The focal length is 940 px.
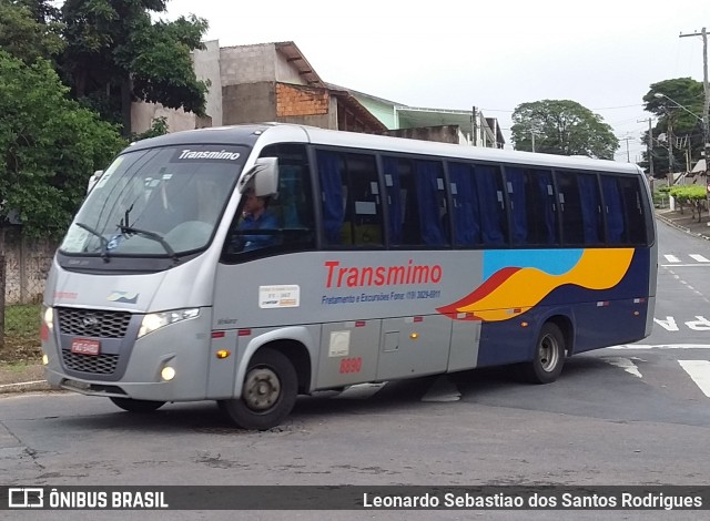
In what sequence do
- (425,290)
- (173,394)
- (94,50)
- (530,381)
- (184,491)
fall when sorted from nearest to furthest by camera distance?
(184,491)
(173,394)
(425,290)
(530,381)
(94,50)

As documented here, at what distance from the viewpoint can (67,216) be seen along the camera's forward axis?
76.2ft

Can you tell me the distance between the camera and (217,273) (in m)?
8.56

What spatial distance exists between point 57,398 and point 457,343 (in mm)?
5072

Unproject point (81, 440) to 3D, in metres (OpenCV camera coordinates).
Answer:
(-2.45, 1.61, 8.38)

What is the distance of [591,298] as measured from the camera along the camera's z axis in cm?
1369

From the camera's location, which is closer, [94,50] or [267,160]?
[267,160]

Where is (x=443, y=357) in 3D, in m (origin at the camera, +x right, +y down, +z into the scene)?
(1.04, 1.15, 11.09)

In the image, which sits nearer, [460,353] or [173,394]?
[173,394]

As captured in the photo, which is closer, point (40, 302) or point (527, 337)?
point (527, 337)

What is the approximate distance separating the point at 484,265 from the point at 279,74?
3145cm

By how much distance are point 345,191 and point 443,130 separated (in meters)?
31.8

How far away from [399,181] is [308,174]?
1482 mm

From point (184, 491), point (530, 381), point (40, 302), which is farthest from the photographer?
point (40, 302)

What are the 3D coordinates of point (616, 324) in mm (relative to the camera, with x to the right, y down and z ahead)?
(3943, 963, 14148)

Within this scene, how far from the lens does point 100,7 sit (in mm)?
26547

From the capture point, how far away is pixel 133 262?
28.0 feet

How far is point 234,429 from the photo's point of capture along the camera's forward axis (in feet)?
29.6

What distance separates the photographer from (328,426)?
9469 mm

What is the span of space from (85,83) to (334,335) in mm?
22436

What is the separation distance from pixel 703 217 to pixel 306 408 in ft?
199

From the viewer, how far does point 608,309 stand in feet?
46.0

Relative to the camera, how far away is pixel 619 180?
47.5 feet
